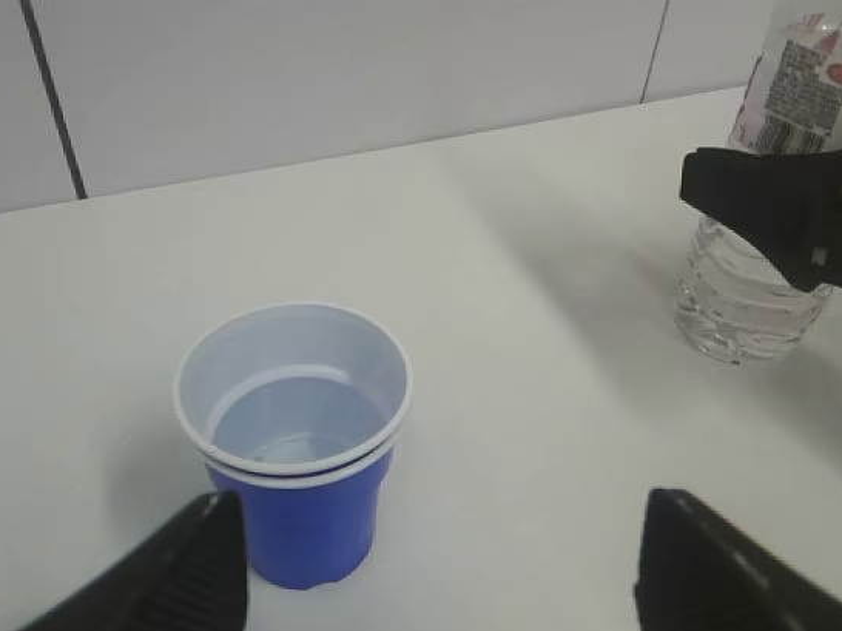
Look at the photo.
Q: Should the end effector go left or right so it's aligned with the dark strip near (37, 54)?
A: left
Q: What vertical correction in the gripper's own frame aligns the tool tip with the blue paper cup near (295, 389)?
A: 1.8in down
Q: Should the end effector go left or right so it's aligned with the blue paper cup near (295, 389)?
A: left
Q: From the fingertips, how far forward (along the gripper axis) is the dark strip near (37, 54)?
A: 12.0in
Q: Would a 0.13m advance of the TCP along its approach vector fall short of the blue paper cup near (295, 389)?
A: yes
